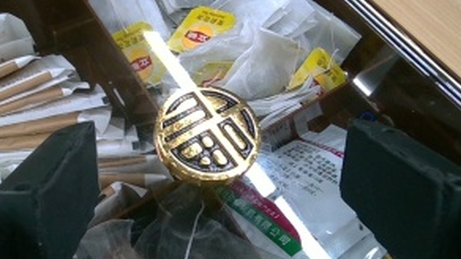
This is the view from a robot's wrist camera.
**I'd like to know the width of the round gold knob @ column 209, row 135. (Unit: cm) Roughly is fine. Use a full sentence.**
For the round gold knob @ column 209, row 135, the width is 3 cm.

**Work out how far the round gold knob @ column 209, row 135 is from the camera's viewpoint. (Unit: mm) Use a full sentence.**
Looking through the camera, the round gold knob @ column 209, row 135 is about 104 mm away.

